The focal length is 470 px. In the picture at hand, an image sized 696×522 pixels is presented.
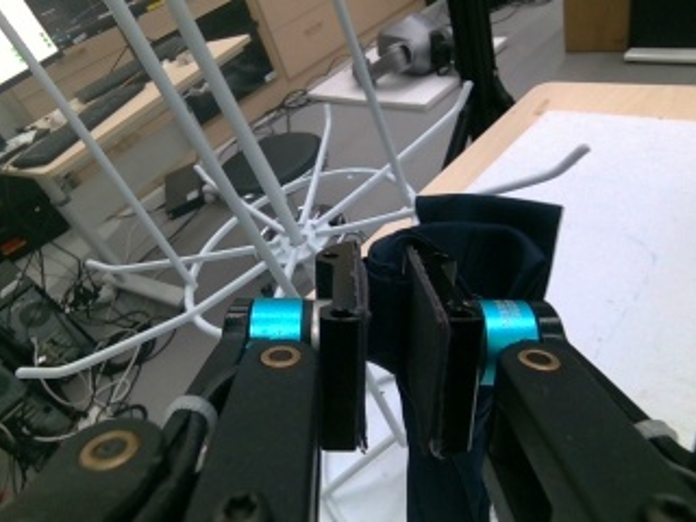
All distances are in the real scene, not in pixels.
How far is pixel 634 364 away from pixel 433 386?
0.306 metres

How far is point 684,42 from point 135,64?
2054 mm

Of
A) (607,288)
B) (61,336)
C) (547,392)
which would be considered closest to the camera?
(547,392)

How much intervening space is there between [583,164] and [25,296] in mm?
1479

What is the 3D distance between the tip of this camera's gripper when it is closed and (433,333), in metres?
0.033

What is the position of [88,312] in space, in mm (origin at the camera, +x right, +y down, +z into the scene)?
(-977, 192, 1740)

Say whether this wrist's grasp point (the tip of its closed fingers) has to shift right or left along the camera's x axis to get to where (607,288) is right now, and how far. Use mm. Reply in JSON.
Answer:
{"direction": "right", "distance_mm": 198}

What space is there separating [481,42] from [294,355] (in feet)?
4.912

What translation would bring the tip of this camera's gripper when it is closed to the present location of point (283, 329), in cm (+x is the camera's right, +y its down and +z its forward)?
(-1.8, 0.5, -2.9)

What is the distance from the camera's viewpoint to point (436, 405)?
82 millimetres

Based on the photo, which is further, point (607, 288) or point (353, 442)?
point (607, 288)

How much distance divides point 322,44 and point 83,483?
3.050 meters

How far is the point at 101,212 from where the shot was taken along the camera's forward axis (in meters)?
1.637

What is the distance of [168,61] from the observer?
1.545 meters

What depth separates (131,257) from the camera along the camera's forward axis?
199.3cm

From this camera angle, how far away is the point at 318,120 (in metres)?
2.430

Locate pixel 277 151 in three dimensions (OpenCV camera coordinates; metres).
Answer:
(-0.197, -0.305, 1.306)

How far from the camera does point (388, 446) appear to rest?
332 millimetres

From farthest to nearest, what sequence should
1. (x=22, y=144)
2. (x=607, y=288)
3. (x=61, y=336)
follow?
1. (x=61, y=336)
2. (x=22, y=144)
3. (x=607, y=288)

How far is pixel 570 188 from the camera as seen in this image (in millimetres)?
477

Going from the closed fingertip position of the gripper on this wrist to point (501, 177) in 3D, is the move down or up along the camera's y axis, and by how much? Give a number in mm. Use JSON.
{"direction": "up", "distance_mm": 100}

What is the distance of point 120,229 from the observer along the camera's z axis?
2228 millimetres

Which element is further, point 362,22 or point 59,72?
point 362,22

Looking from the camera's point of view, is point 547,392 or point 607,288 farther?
point 607,288

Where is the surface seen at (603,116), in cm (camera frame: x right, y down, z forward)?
(29.5, -16.7, 55.1)

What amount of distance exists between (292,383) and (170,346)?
1.621m

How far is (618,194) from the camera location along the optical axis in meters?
0.449
